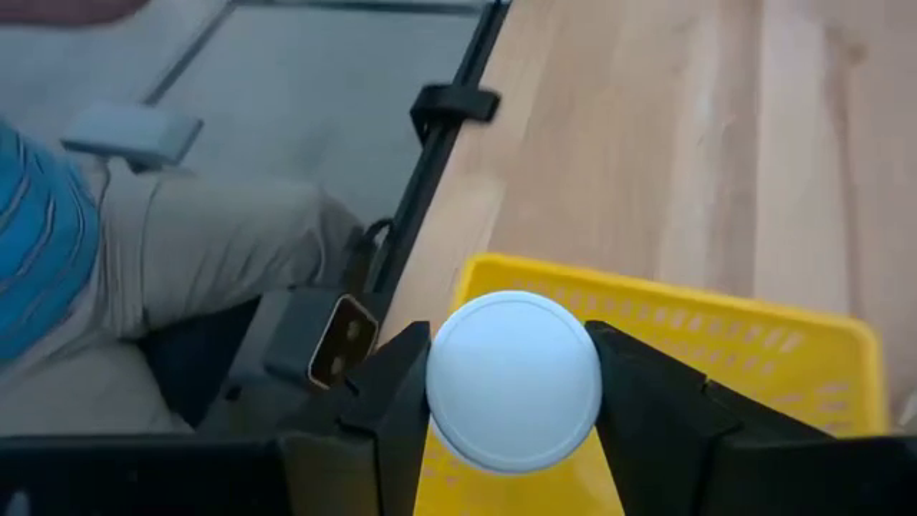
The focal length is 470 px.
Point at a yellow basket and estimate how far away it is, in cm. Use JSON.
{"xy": [794, 357], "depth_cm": 17.9}
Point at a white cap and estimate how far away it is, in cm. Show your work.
Location: (513, 374)
Edge pixels: (499, 293), (527, 472)
Span in the image = sqrt((527 - 499)^2 + (472 - 293)^2) = 181 px
Actual span ≈ 3.8 cm
Distance = focal length * actual span / span in the image = 470 * 3.8 / 181 = 9.9 cm
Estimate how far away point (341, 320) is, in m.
0.22
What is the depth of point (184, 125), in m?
0.65
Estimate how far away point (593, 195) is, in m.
0.28
